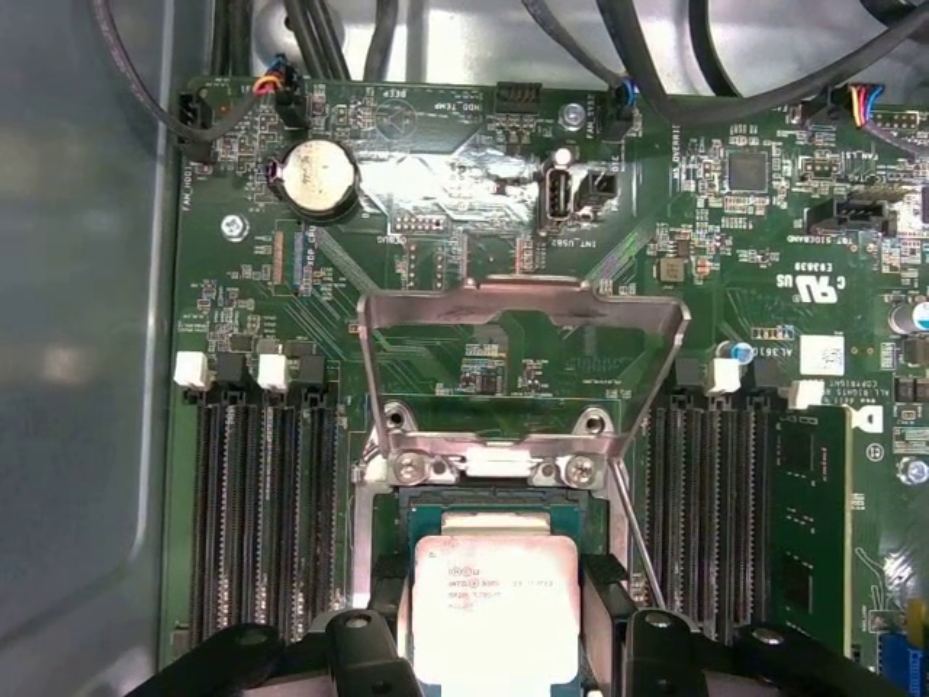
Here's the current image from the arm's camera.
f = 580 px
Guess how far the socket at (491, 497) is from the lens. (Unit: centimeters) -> 16 centimeters
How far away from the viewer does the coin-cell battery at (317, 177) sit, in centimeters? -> 16 centimeters
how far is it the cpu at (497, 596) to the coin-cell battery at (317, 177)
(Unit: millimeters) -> 121 millimeters
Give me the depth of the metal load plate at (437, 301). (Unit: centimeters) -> 16 centimeters
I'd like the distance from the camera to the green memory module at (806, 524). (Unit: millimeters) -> 143 millimeters
